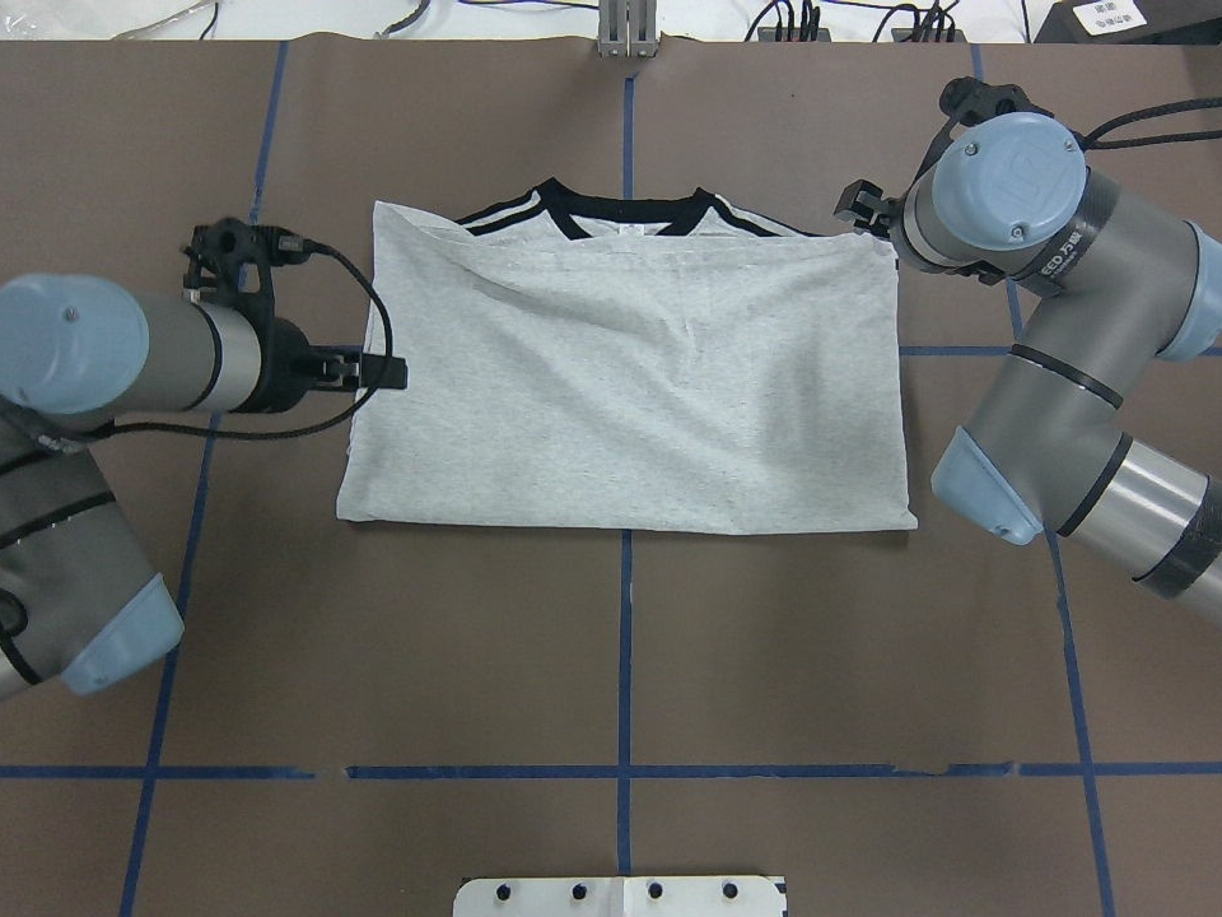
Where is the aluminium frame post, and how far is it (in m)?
(625, 28), 0.991 m
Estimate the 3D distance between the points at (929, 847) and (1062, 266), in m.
0.482
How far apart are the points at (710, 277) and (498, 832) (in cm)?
56.6
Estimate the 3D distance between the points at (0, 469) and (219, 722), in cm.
32.0
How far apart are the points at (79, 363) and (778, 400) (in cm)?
58.3
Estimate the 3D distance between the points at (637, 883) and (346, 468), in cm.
45.1
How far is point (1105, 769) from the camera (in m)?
0.762
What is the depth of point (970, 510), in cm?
56.1
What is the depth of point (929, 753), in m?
0.766
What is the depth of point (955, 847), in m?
0.738
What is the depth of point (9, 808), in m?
0.738
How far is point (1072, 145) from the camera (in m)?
0.501
